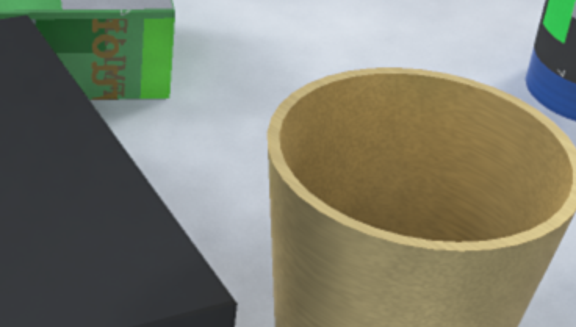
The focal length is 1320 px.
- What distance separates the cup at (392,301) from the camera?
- 30.3 cm
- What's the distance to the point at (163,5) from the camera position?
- 46.5 cm
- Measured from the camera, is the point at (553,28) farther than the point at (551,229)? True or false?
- true
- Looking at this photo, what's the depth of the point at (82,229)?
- 34.1 cm
